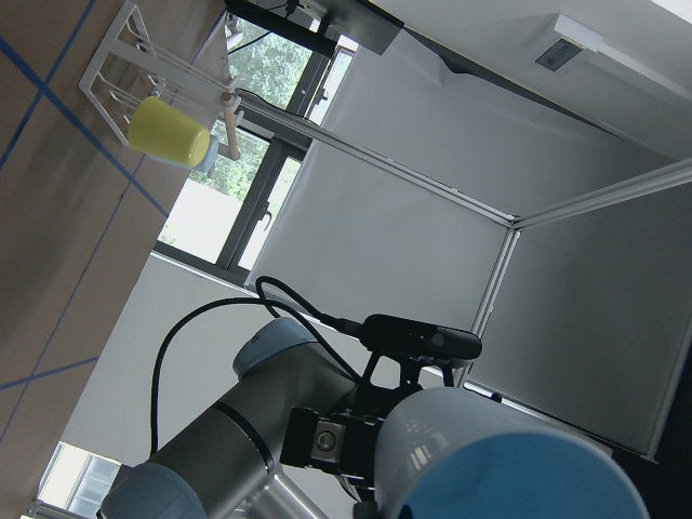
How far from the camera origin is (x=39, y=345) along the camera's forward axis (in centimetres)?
85.4

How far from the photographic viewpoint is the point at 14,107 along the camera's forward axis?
20.41 inches

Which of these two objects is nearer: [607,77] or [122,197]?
[122,197]

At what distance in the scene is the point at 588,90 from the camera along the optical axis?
2.794 meters

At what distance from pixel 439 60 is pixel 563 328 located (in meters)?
1.709

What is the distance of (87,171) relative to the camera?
2.455 feet

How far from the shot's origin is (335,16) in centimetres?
108.3

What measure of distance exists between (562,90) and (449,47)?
2.301ft

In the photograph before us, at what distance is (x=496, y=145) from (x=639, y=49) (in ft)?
2.740

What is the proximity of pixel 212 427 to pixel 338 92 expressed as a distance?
265.9 centimetres

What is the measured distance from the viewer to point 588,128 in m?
3.042

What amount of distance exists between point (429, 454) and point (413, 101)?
2.932 meters

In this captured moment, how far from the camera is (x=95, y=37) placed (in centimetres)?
61.1

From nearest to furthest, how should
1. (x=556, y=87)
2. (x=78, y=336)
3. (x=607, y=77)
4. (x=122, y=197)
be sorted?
(x=122, y=197) → (x=78, y=336) → (x=607, y=77) → (x=556, y=87)

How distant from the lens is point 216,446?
414 millimetres

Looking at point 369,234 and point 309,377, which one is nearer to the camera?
point 309,377

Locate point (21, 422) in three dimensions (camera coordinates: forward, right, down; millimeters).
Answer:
(923, -601, 295)

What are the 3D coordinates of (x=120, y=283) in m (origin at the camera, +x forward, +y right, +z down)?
(1.169, -0.526, 0.050)

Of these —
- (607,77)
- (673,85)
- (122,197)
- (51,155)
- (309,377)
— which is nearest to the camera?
(309,377)

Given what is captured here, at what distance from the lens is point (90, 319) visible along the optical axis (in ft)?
3.505

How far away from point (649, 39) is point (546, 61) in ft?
1.609

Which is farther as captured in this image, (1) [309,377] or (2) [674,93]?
(2) [674,93]

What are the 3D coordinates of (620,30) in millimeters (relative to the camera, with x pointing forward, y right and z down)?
(2305, 1260, -1068)
